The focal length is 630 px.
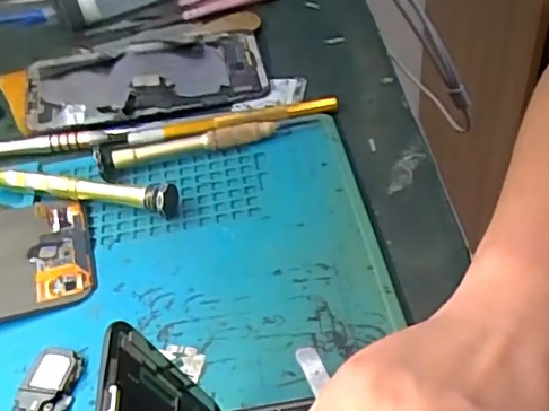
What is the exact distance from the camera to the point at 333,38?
0.407m

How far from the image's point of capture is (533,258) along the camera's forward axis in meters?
0.215

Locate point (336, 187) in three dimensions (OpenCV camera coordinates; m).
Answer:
(0.030, -0.008, 0.309)

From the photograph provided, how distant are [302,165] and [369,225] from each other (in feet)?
0.178

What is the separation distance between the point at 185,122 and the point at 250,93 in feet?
0.145

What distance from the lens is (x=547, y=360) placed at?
0.181m

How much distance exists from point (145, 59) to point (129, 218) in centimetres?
12.9

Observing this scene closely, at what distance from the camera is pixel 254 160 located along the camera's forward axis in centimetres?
33.6

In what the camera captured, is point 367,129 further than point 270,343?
Yes

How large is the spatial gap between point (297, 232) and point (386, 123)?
8.9cm

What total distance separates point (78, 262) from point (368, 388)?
0.557ft

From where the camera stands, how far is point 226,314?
26.4 centimetres

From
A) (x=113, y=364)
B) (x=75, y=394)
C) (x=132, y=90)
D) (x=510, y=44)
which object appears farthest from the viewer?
(x=510, y=44)

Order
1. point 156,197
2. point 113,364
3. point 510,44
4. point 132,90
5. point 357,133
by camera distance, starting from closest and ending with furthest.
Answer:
point 113,364, point 156,197, point 357,133, point 132,90, point 510,44

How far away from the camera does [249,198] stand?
315 mm

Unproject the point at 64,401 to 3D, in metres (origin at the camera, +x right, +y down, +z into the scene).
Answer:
(-0.081, 0.076, 0.242)

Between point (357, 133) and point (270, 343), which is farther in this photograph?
point (357, 133)

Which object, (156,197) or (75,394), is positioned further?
(156,197)

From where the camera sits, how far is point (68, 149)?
360mm

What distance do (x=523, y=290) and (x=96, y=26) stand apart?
355mm

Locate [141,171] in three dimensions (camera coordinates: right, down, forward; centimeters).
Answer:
(-6.9, -1.7, 34.0)

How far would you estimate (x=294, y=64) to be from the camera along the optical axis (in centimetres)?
39.1

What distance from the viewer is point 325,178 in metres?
0.316
